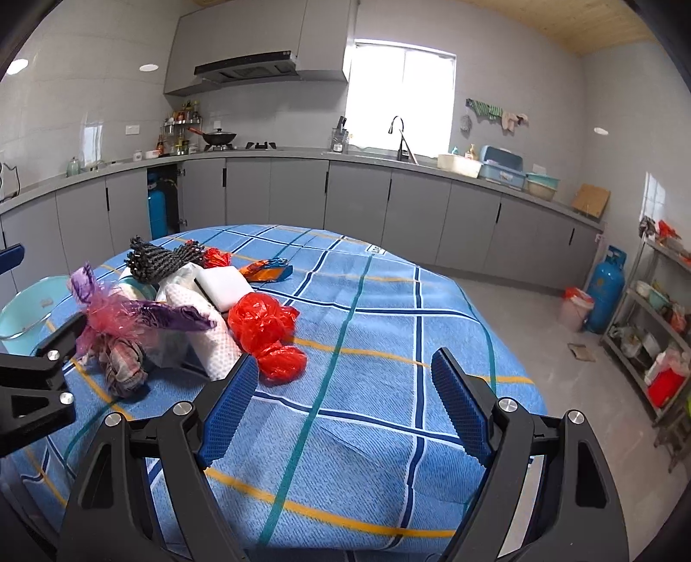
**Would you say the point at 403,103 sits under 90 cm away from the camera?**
no

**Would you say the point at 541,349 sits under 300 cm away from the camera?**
yes

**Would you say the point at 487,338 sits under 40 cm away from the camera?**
yes

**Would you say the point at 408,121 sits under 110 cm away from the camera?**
no

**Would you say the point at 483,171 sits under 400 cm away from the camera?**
yes

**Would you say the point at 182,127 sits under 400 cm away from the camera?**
yes

